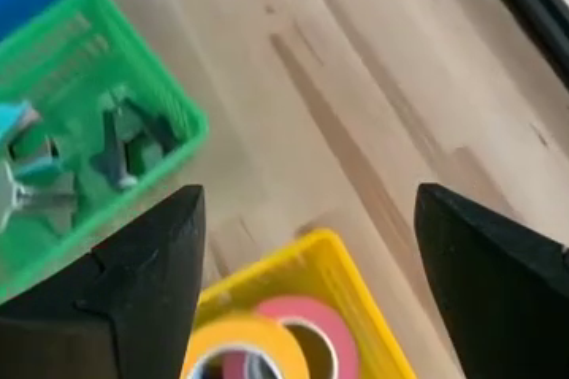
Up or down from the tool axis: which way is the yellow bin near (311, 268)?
down

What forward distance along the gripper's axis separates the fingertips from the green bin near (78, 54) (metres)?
around 0.209 metres

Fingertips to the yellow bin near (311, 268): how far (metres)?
around 0.180 metres

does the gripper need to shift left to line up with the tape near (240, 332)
yes

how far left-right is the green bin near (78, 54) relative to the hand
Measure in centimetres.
12.7 centimetres left

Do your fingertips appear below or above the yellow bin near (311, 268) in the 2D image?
above

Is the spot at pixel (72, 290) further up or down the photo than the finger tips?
down

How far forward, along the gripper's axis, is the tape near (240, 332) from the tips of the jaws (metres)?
around 0.069 metres

